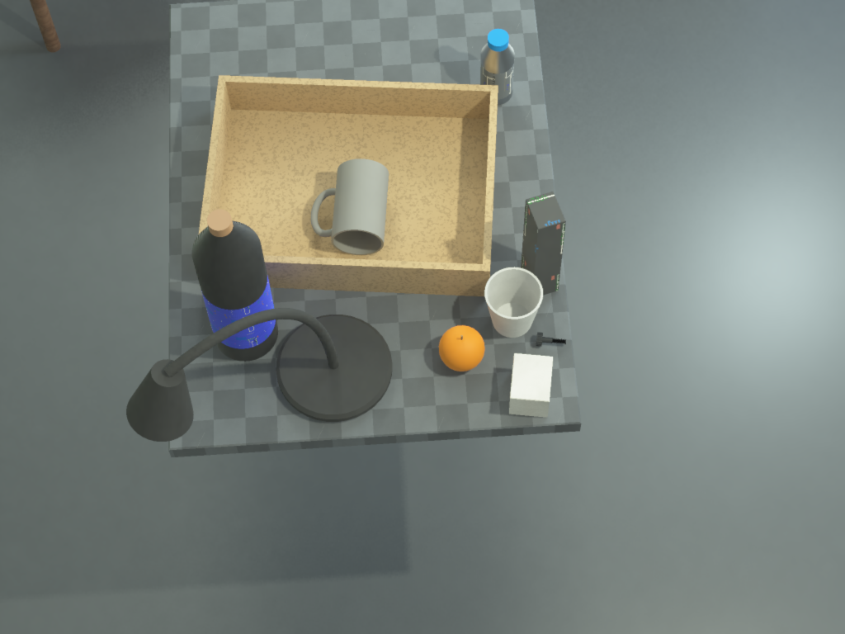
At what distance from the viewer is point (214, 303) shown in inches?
89.30

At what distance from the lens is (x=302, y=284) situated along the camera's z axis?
244.7cm

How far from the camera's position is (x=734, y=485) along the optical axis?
2.999 metres

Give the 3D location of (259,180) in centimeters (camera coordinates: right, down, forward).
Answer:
(-23.4, -19.6, 253.7)

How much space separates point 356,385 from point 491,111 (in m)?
0.443

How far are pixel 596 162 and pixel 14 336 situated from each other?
1.108 m

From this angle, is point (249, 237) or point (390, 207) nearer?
point (249, 237)

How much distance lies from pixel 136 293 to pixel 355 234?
81.5 cm

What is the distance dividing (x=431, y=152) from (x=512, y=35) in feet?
0.782

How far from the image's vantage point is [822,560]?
115.63 inches

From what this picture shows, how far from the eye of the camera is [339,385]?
2.373 meters

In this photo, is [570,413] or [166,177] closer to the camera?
[570,413]

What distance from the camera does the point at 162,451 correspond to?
304.5 cm

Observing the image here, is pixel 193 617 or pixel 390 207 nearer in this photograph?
pixel 390 207

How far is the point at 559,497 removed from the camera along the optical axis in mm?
2995

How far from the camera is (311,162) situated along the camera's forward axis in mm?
2549

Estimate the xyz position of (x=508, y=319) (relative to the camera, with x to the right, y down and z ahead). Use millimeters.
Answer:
(115, 4, 2349)
